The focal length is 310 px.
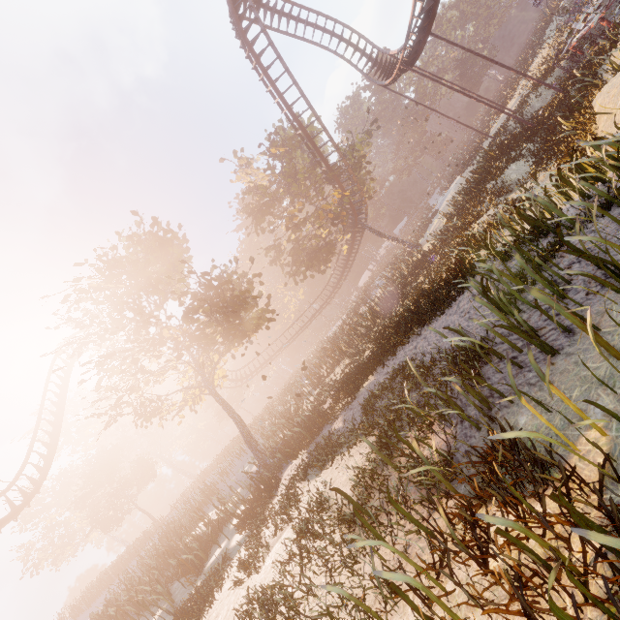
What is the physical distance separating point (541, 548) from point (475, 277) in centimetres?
823

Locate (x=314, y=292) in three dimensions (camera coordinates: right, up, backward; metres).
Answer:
(1.08, 4.43, -76.56)

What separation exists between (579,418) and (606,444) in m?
0.43

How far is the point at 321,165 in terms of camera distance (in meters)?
26.8

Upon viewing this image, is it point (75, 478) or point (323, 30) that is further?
point (75, 478)

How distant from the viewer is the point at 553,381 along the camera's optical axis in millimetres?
3859

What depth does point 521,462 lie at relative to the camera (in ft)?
10.3

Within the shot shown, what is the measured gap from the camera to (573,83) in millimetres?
17750

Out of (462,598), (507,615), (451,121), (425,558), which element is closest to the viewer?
(507,615)

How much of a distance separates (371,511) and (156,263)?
17082 millimetres

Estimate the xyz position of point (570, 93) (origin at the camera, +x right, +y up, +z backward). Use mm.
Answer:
(14566, 12124, -17359)

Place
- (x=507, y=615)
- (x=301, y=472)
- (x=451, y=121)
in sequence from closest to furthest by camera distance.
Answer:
(x=507, y=615), (x=301, y=472), (x=451, y=121)

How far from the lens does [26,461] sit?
20562mm

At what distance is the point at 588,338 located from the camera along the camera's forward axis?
3.83 metres

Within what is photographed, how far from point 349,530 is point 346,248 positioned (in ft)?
112

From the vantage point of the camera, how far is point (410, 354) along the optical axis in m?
10.1

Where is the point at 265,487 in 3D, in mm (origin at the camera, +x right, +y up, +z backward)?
(-1841, -7423, -12945)

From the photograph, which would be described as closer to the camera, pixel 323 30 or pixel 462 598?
pixel 462 598

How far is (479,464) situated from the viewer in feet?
13.2

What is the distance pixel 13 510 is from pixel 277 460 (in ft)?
57.6

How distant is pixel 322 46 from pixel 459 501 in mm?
37225

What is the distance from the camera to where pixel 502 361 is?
5145 millimetres

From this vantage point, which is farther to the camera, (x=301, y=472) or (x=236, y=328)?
(x=236, y=328)
